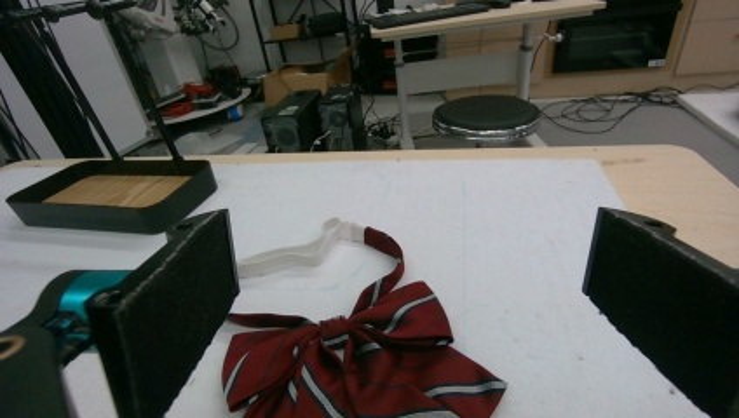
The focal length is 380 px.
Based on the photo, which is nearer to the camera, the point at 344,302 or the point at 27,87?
the point at 344,302

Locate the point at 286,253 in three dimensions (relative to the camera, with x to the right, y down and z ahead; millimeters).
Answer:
(-63, 35, 292)

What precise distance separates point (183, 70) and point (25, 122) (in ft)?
5.80

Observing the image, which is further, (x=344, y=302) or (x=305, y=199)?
(x=305, y=199)

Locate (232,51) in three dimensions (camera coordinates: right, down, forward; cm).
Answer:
(-117.2, -135.4, 324.7)

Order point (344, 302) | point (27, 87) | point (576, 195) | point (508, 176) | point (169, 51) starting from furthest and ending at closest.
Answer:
1. point (169, 51)
2. point (27, 87)
3. point (508, 176)
4. point (576, 195)
5. point (344, 302)

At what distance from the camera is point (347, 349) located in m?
0.21

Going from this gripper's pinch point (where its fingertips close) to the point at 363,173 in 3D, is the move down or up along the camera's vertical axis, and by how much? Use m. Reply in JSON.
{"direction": "up", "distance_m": 0.044}

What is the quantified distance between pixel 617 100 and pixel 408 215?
8.572ft

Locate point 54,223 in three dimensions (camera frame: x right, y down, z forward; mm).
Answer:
(-318, 15, 380)

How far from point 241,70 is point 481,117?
9.236 feet

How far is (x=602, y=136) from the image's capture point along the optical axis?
195.7 centimetres

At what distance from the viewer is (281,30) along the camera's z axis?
9.859 feet

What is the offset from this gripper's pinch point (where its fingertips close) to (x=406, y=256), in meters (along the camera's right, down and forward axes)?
(0.020, 0.029, 0.171)

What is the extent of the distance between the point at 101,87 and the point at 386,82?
180.0 cm

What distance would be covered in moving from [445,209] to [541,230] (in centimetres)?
7.8

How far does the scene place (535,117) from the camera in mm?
1088

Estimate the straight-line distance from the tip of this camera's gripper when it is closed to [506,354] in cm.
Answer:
13.4

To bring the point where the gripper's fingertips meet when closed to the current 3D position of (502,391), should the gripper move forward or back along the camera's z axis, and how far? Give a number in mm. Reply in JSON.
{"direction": "forward", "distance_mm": 73}

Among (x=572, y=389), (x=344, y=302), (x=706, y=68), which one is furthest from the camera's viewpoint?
(x=706, y=68)

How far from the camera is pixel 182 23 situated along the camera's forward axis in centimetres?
263.6

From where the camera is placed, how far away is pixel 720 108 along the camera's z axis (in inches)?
75.71

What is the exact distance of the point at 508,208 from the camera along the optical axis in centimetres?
32.1

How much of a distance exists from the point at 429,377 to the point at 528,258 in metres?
0.12

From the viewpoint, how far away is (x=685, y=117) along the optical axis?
2019 mm

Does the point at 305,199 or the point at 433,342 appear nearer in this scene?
the point at 433,342

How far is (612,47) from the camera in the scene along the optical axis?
2.31 m
